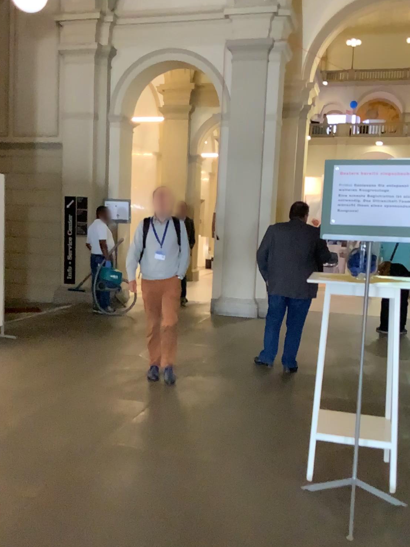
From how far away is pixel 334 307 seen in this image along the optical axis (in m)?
3.25

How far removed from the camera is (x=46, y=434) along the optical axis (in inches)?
153

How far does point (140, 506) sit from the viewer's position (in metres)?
2.97

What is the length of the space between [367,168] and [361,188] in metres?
0.10

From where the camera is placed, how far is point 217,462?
3581 mm

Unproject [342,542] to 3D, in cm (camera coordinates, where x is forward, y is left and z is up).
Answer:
(274, -64, -126)

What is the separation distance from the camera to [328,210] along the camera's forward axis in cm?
302

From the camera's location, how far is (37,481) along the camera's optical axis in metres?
3.19

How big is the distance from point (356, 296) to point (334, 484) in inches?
42.9

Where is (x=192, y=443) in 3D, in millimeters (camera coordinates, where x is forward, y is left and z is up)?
(3872, 80, -1124)

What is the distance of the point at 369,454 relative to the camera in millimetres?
3735

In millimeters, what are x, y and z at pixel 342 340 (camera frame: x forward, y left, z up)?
(3411, -798, -389)

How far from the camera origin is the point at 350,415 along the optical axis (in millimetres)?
3696

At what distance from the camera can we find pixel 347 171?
297cm

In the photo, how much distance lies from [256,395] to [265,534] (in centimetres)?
218
